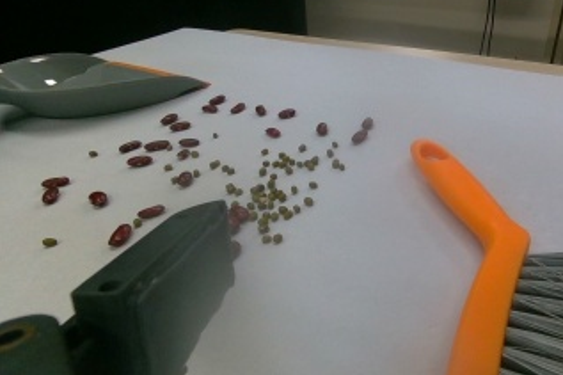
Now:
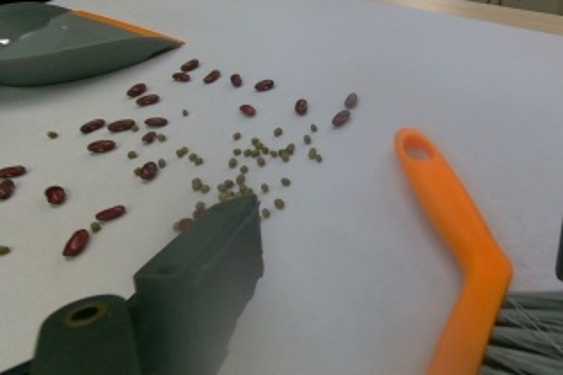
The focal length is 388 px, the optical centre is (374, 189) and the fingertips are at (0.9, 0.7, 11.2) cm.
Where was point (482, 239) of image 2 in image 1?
[500, 217]
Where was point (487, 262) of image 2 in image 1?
[506, 235]
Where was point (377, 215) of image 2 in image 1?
[399, 209]
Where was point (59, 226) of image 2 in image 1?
[103, 223]
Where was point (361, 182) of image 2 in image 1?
[382, 184]
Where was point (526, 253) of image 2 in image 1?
[539, 233]
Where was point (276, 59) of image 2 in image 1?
[296, 94]
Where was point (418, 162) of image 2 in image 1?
[435, 163]
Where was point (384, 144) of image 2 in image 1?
[401, 155]
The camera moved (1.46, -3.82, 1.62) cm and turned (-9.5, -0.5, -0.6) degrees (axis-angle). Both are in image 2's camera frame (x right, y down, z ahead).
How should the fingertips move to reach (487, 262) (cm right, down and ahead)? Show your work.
Match in image 1: (506, 235)
Lens distortion: small
With the camera's turn undone = (506, 235) rotated by (9.5, 0.5, 0.6) degrees = (509, 172)
Disparity in y = 172 − 262 = -90 px
Pixels from centre = 172 − 189 = -17 px
Depth = (focal length × move down − pixels from centre × move ahead) / disparity = (388 × (-3.82) − (-17) × 1.62) / (-90) = (-1482.16 − (-27.54)) / (-90) = -1454.62 / (-90) = 16.2 cm
Right of the camera = (x − centre x) × depth / focal length = (487 − 374) × 16.2 / 388 = 4.7 cm
Down from the camera = (y − centre y) × depth / focal length = (262 − 189) × 16.2 / 388 = 3.0 cm
Offset = (right, down, depth) − fingertips = (4.7, 3.0, 16.2) − (0.9, 0.7, 11.2) = (3.8, 2.3, 5.0) cm
Would the fingertips close on that exact spot? no
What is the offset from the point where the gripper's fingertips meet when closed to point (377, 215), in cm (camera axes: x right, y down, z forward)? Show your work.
Match in image 1: (399, 209)
Lens distortion: small
With the camera's turn undone = (399, 209) rotated by (9.5, 0.5, 0.6) degrees = (403, 145)
Disparity in y = 145 − 215 = -70 px
Pixels from centre = 145 − 189 = -44 px
Depth = (focal length × move down − pixels from centre × move ahead) / disparity = (388 × (-3.82) − (-44) × 1.62) / (-70) = (-1482.16 − (-71.28)) / (-70) = -1410.88 / (-70) = 20.2 cm
Right of the camera = (x − centre x) × depth / focal length = (377 − 374) × 20.2 / 388 = 0.2 cm
Down from the camera = (y − centre y) × depth / focal length = (215 − 189) × 20.2 / 388 = 1.4 cm
Offset = (right, down, depth) − fingertips = (0.2, 1.4, 20.2) − (0.9, 0.7, 11.2) = (-0.7, 0.7, 9.0) cm
Would the fingertips close on that exact spot? no
